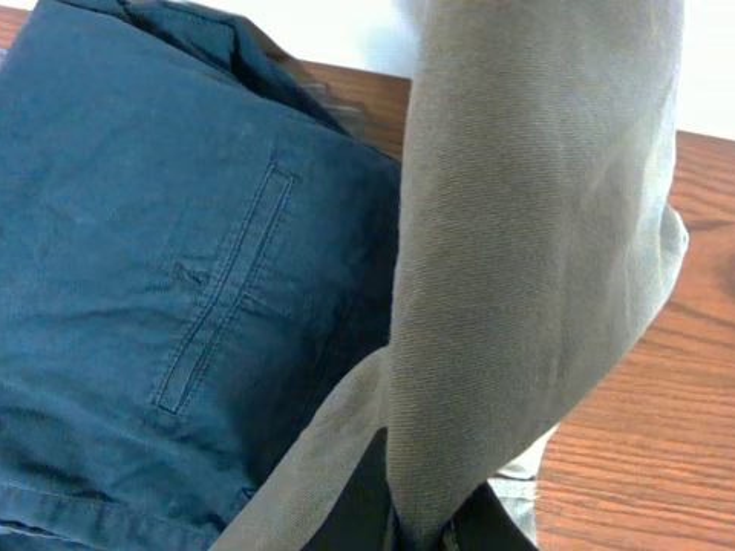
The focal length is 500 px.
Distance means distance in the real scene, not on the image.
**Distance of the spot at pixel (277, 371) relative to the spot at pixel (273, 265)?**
5.6 cm

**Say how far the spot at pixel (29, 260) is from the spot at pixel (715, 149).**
44.1 cm

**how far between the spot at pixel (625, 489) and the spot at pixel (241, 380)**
24.5 cm

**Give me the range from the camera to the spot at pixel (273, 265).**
27.2 cm

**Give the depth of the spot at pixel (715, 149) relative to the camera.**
33.8 cm

